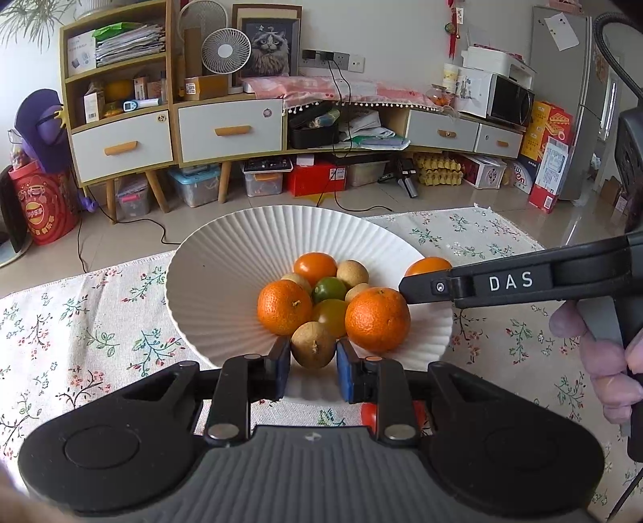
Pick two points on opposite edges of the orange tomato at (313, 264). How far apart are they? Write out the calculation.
Real span ~ 2.4 cm
Opposite edges: (307, 253), (321, 279)
Span in pixels = sqrt((321 - 307)**2 + (279 - 253)**2) = 30 px
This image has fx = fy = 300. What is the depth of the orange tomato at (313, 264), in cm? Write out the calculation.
Distance = focal length * real span / span in pixels = 300 * 2.4 / 30 = 24.0 cm
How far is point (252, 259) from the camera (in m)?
0.249
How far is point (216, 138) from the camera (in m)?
0.894
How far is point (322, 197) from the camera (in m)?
1.144
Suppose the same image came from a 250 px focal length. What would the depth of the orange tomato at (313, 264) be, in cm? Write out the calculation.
Distance = focal length * real span / span in pixels = 250 * 2.4 / 30 = 20.0 cm
